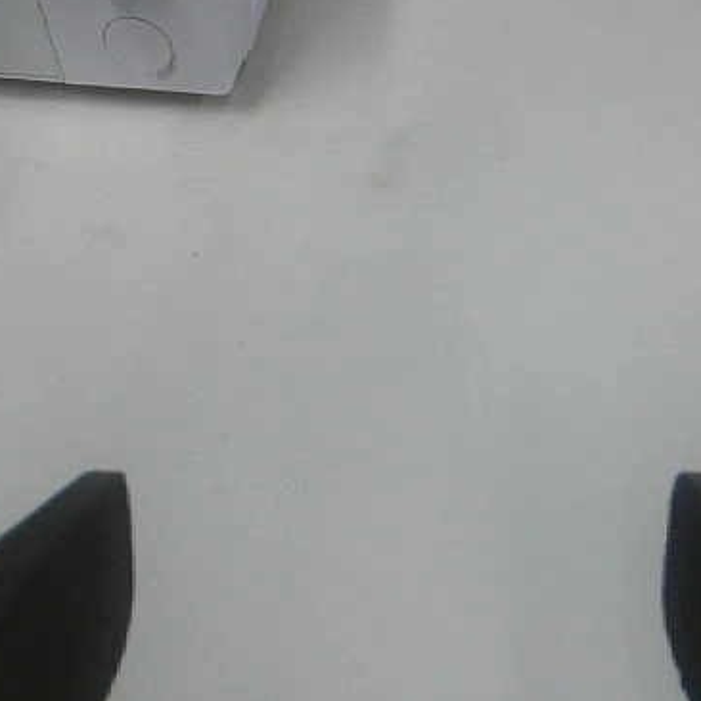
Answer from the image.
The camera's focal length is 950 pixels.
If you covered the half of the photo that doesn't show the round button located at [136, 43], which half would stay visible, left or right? Left.
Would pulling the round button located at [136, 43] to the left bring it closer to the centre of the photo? No.
